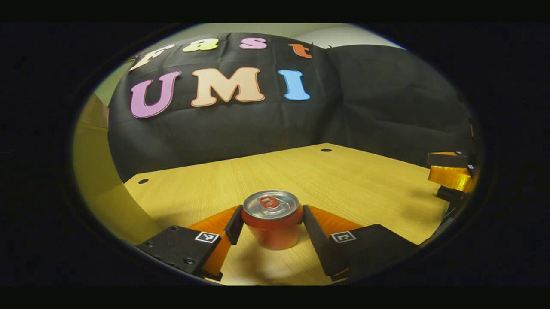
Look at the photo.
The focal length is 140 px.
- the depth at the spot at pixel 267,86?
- 0.595 m
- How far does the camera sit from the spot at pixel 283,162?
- 0.469 m
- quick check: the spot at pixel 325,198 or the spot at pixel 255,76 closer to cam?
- The spot at pixel 325,198
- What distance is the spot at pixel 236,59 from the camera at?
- 0.489 m
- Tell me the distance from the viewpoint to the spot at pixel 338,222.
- 0.093 m
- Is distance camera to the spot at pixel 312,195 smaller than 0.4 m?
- Yep
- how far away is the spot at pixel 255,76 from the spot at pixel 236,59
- 0.157 m
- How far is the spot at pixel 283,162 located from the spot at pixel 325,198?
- 0.252 m
